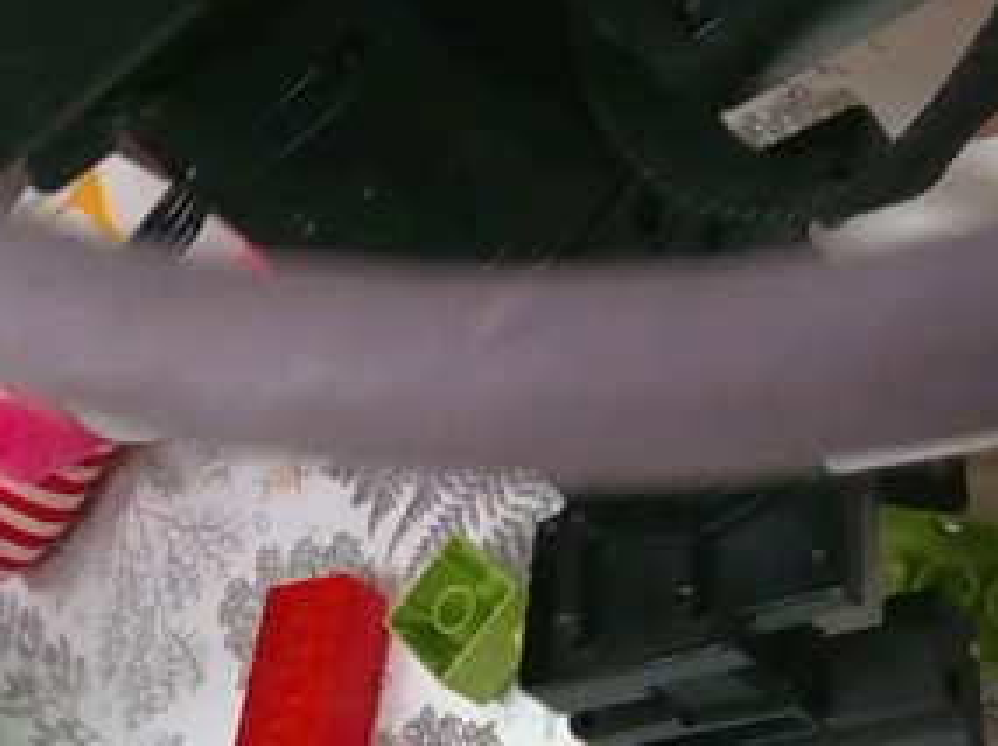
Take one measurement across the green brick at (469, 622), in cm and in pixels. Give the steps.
Physical span ≈ 3.2 cm
Edges: (431, 669), (509, 575)
Span in the image = √((509 − 431)² + (669 − 575)²) = 122 px
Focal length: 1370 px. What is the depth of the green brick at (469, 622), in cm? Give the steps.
Distance = focal length × physical span / span in the image = 1370 × 3.2 / 122 = 35.9 cm
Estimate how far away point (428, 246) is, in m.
0.165
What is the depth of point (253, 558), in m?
0.449
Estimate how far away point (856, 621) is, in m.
0.196
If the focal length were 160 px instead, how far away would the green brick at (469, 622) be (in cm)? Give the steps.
Distance = focal length × physical span / span in the image = 160 × 3.2 / 122 = 4.2 cm
